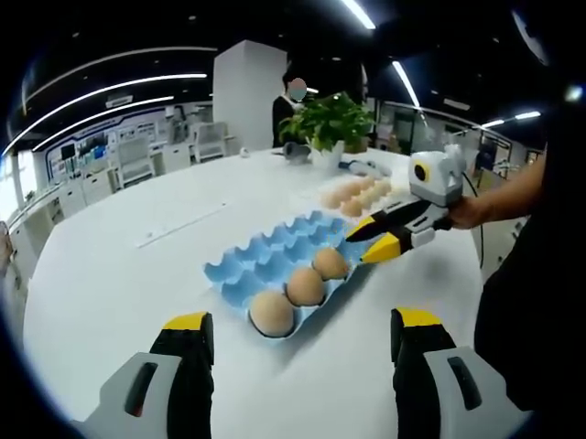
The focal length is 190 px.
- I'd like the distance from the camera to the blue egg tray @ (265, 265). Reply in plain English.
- I'd say 9.0 inches.
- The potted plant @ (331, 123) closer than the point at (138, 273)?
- No.
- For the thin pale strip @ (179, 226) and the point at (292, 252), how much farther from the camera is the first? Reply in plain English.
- 3.7 inches, approximately.
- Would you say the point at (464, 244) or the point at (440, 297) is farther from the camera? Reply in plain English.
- I think the point at (464, 244).
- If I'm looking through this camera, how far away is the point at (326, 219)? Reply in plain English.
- Somewhere near 13.4 inches.
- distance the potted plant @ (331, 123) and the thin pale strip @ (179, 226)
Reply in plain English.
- roughly 22.6 inches
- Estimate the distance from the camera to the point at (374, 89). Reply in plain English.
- 163.6 inches from the camera.
